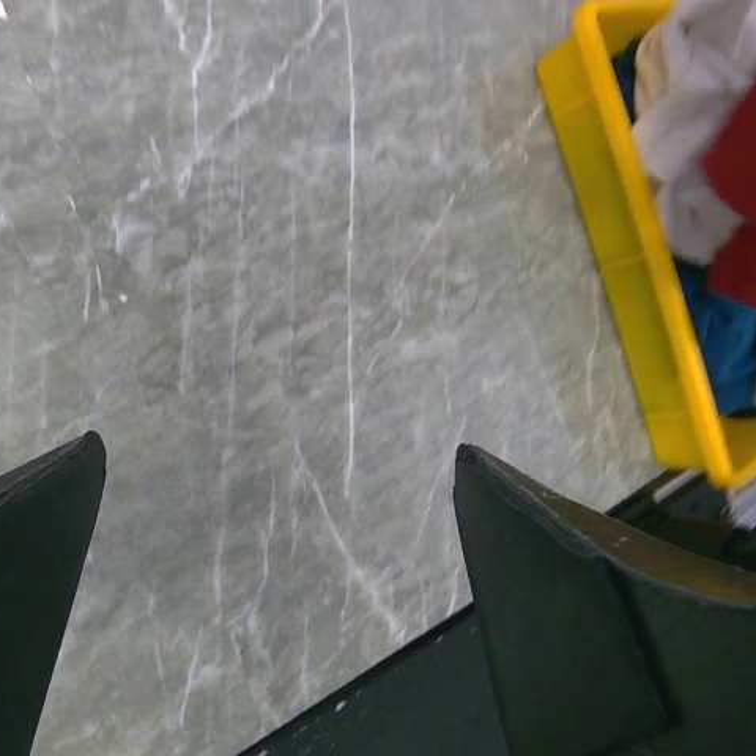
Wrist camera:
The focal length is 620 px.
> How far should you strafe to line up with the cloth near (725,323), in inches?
12.2 in to the right.
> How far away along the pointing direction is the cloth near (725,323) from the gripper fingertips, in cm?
Approx. 23.8 cm.
